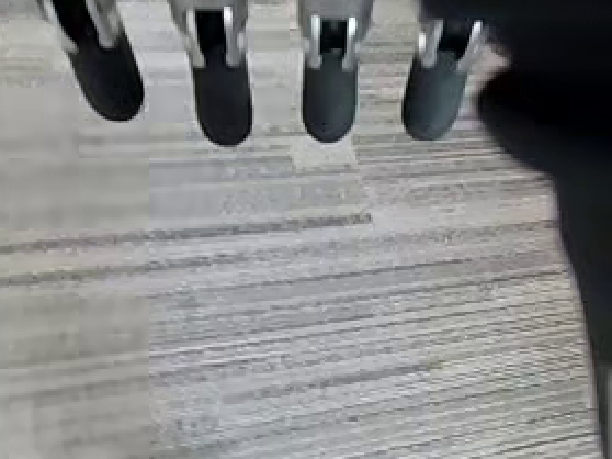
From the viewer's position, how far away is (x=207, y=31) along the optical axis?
0.16 m

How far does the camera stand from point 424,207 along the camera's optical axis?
0.68 metres

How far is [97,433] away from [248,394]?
0.435 feet

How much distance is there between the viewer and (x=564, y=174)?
0.215 ft

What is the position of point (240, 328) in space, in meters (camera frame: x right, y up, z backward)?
(-0.062, -0.090, -0.592)

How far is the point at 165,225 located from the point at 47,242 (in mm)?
106

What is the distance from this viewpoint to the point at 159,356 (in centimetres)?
56.8

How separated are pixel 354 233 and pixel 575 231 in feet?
1.89

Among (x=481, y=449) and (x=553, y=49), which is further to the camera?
(x=481, y=449)

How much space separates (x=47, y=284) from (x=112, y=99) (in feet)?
1.47

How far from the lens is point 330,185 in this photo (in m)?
0.67

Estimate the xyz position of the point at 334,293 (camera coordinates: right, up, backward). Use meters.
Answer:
(0.026, -0.061, -0.624)

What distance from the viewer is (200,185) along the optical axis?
0.64 m

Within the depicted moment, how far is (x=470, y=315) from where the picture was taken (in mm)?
643

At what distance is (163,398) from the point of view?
0.55m

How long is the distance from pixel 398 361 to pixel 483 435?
10.7cm

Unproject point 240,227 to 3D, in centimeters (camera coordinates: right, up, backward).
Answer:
(-6.4, 0.1, -63.1)

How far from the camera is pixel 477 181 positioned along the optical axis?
70.7cm

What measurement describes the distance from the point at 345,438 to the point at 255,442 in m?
0.08

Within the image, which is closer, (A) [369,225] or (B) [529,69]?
(B) [529,69]
